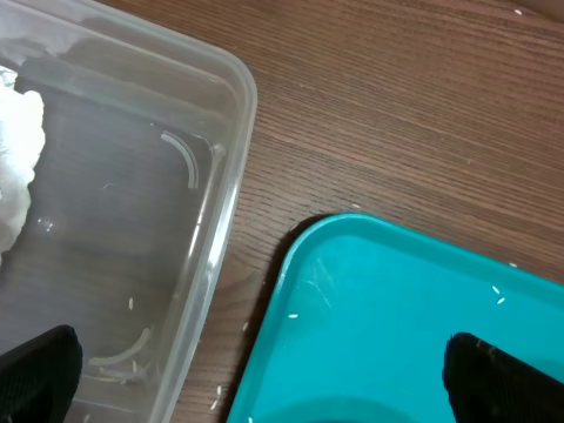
Give me the depth of the spot at pixel (492, 114). Answer in millimetres. No need to be exact.
About 291 mm
The spot at pixel (409, 139) — depth in millimetres? No need to be exact.
About 277 mm
Is the spot at pixel (350, 383) more remote from the camera than the spot at pixel (9, 209)?
Yes
What is the depth value of the spot at pixel (223, 362) in millimetres? No need to be exact.
About 244 mm
